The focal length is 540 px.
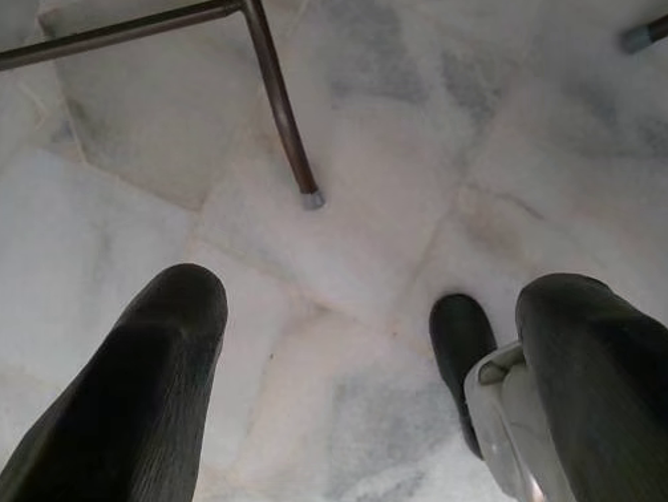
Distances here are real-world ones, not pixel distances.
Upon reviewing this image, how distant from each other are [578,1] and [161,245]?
1.912ft

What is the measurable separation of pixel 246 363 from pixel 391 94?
370 mm

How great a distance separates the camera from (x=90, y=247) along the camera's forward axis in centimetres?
69.5

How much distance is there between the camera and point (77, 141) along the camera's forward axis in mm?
706

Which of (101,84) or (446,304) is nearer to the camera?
(446,304)

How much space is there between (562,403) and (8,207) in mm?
784

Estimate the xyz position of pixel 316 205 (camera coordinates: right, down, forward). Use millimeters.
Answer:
(-21, -55, 655)

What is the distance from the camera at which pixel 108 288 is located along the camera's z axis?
688 mm

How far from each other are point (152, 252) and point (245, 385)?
0.669 feet

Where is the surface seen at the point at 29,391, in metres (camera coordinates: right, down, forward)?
(-0.392, 0.181, 0.691)

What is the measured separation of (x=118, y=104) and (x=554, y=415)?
28.38 inches

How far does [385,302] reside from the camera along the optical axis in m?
0.642

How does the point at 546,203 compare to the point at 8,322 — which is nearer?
the point at 546,203

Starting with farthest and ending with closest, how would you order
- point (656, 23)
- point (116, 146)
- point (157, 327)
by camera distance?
1. point (116, 146)
2. point (656, 23)
3. point (157, 327)

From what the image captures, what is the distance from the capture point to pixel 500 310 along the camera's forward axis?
62.7 centimetres

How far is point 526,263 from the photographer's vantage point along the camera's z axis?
2.059 ft

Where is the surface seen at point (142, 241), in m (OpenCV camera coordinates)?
(-0.242, -0.012, 0.686)

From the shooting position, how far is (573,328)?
8.4 cm

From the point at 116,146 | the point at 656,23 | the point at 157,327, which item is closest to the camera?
the point at 157,327

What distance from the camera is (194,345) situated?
8.0cm

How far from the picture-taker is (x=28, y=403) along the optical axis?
2.267ft

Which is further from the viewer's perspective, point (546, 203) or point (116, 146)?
point (116, 146)

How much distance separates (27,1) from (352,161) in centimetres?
46.4
